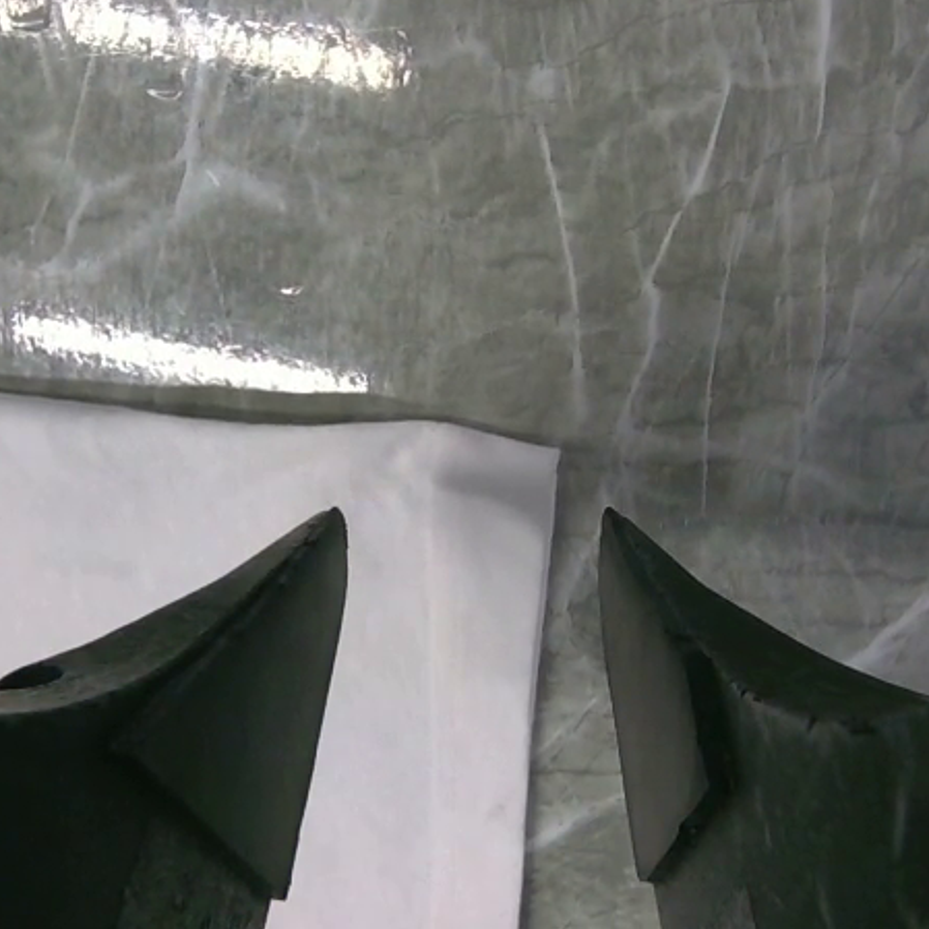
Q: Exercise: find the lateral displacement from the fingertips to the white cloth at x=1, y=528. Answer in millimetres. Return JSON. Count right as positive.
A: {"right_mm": -121}
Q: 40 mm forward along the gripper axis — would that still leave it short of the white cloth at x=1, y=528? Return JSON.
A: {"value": false}
